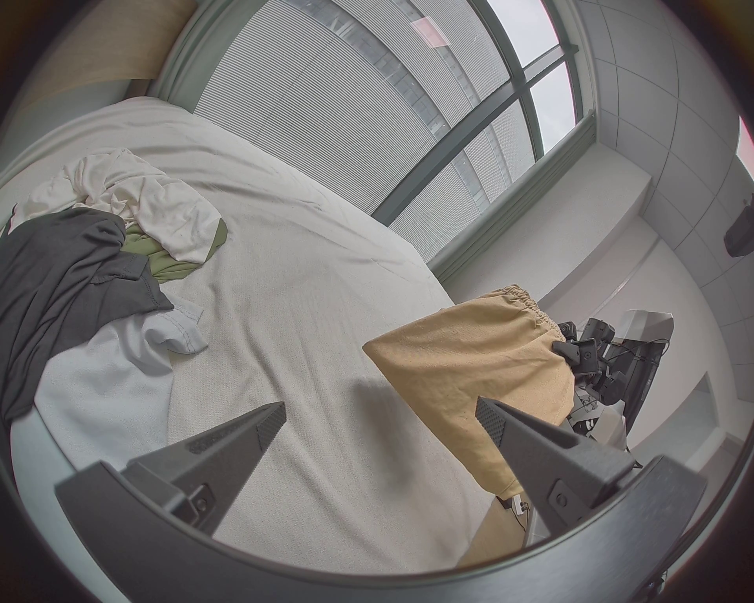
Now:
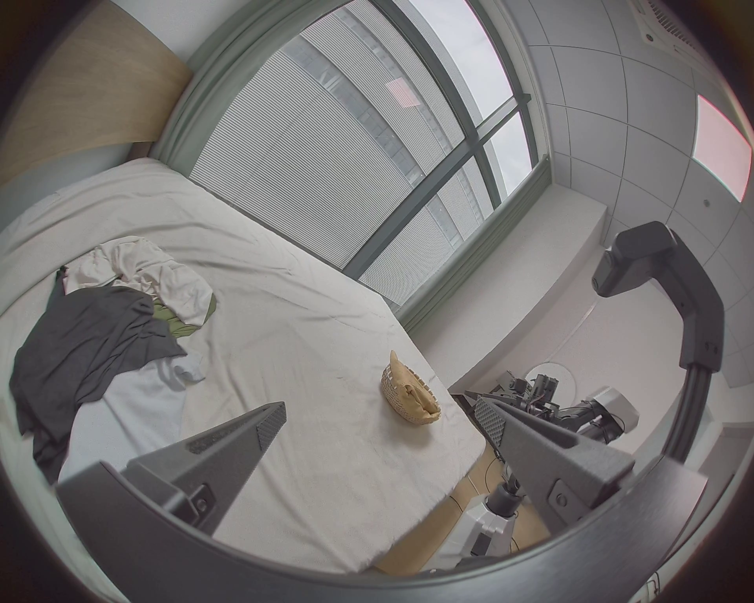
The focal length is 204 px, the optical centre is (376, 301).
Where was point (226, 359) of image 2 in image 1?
[242, 312]
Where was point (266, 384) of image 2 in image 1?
[305, 348]
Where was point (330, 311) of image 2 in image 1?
[370, 254]
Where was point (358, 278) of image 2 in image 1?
[387, 227]
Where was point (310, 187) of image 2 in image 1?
[336, 116]
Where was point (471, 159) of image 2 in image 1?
[515, 103]
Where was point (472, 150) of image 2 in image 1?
[517, 93]
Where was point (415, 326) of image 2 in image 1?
[445, 281]
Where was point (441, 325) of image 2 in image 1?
[473, 281]
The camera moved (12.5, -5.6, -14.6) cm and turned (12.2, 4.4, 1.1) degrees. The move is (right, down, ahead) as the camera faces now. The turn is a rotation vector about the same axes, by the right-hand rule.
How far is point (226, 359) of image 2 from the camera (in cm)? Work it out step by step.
Match in image 1: (242, 312)
Lens distortion: too large to triangulate
Depth ≈ 36.4 cm
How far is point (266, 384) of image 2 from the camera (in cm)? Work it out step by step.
Match in image 1: (305, 348)
Lens distortion: too large to triangulate
Depth ≈ 39.9 cm
